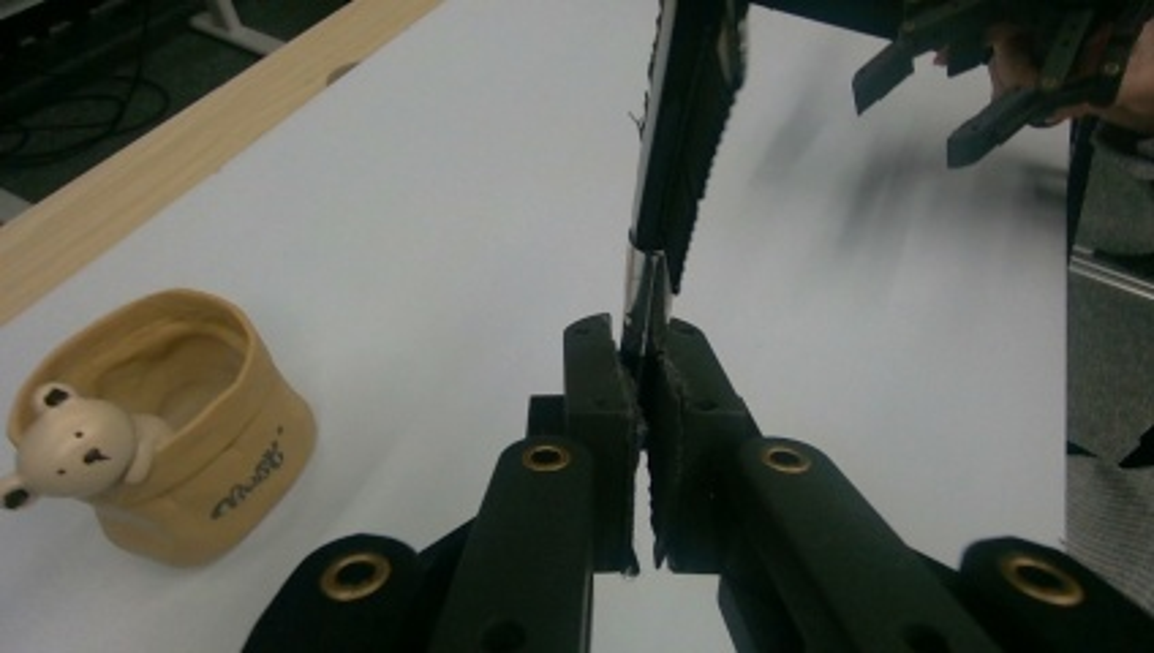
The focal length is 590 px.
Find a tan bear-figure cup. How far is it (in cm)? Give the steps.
Location: (170, 360)
Opposite edges: (84, 332), (264, 513)
Apparent size = sqrt((264 - 84)**2 + (513 - 332)**2) = 255 px
Actual size ~ 9.4 cm
Depth = focal length * actual size / apparent size = 590 * 9.4 / 255 = 21.7 cm
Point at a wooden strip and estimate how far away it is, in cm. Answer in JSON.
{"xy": [77, 224], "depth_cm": 37.0}
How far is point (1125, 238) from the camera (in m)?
1.34
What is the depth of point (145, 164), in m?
0.40
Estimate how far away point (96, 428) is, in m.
0.17
